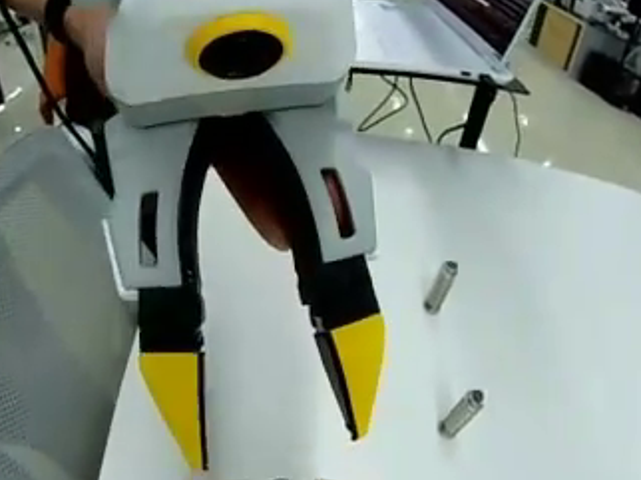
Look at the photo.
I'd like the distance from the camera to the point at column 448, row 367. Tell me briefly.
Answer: Estimated at 332 millimetres.
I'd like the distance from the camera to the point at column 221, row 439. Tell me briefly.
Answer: Estimated at 267 millimetres.
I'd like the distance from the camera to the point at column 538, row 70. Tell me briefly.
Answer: Estimated at 3970 millimetres.
